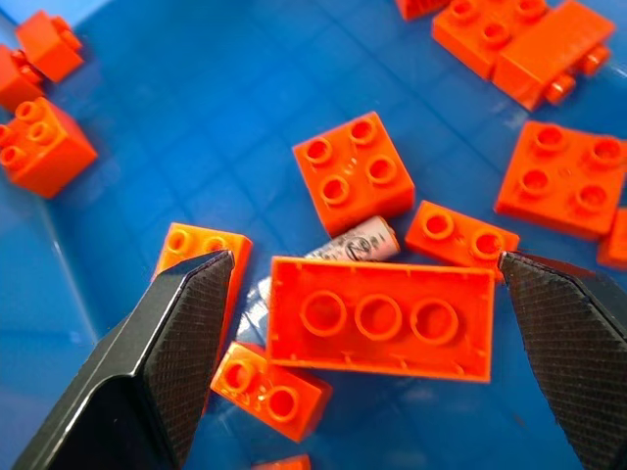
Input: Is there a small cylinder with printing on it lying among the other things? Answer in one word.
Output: Yes
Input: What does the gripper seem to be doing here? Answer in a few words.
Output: Picking up a toy brick
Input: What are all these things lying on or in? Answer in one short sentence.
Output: They are lying in what looks like a blue plastic bin.
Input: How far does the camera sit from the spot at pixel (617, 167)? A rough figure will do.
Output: 12 centimeters.
